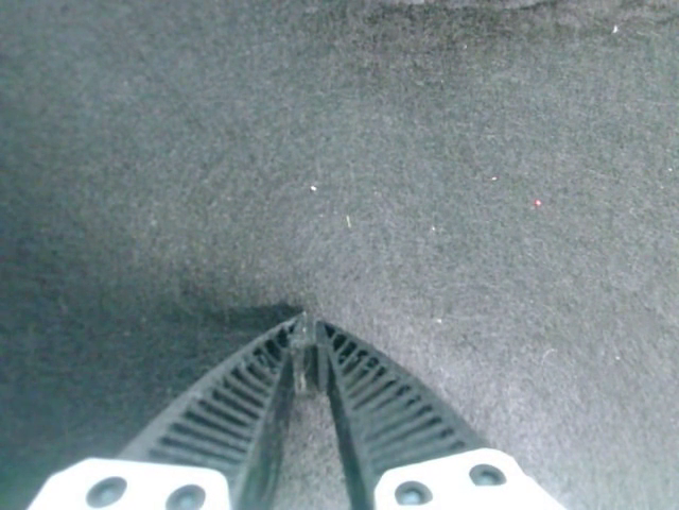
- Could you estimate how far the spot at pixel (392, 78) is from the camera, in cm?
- 15.2 cm
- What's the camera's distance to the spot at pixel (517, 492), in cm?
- 7.4 cm
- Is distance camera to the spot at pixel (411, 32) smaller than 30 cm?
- yes
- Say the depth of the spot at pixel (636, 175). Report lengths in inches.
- 6.6 in
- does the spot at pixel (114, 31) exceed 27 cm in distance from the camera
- no
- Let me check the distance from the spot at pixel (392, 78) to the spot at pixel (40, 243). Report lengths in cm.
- 11.1 cm
